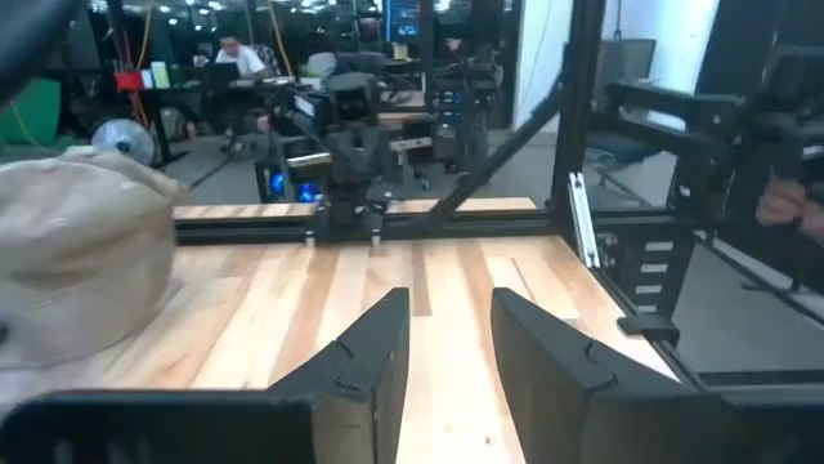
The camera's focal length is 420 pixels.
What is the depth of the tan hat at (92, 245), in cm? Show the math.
True size ≈ 21.9 cm
Endpoints: (92, 150), (92, 352)
Apparent size = 352 − 150 = 202 px
Depth = focal length × true size / apparent size = 420 × 21.9 / 202 = 45.5 cm
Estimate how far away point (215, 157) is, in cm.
434.7
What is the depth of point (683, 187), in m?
0.710
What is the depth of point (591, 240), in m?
0.615
